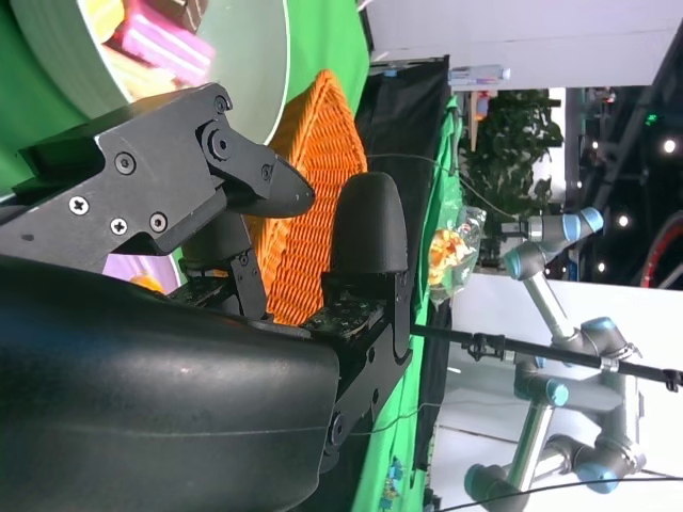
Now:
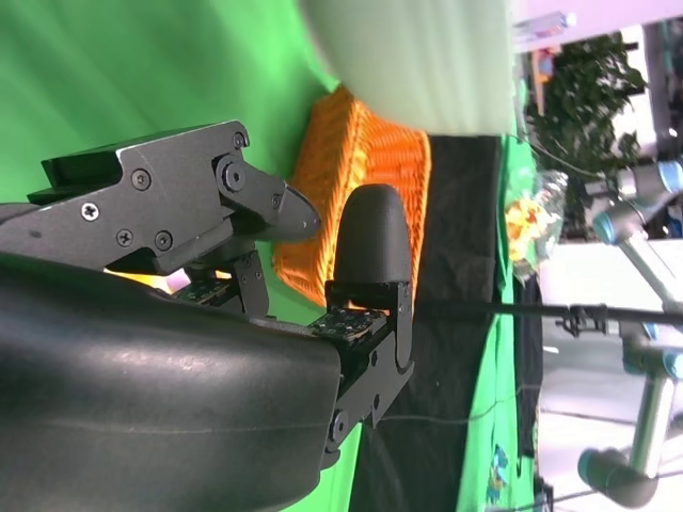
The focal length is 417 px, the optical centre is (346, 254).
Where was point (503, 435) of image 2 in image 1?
[401, 448]
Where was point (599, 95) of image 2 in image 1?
[524, 141]
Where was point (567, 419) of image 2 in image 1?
[460, 436]
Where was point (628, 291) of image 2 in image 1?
[525, 324]
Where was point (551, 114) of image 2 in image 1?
[481, 151]
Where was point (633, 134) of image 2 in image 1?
[547, 181]
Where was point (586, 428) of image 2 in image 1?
[475, 445]
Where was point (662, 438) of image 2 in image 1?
[536, 458]
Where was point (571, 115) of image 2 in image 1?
[498, 155]
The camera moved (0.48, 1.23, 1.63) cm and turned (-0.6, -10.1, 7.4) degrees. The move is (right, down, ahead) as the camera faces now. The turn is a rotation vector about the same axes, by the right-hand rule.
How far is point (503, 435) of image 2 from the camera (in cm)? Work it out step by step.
Same point in image 1: (401, 448)
Lens distortion: small
With the camera's turn undone = (401, 448) rotated by (0.6, 10.1, -7.4) degrees = (504, 438)
Parallax in y = 438 - 435 = 3 px, too small to triangulate
Estimated depth ≈ 95.4 cm
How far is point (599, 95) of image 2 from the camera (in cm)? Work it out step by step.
Same point in image 1: (524, 141)
Lens distortion: small
With the camera's turn undone = (524, 141) rotated by (0.6, 10.1, -7.4) degrees = (601, 96)
Parallax in x = 601 - 599 = 2 px, too small to triangulate
Estimated depth ≈ 447.7 cm
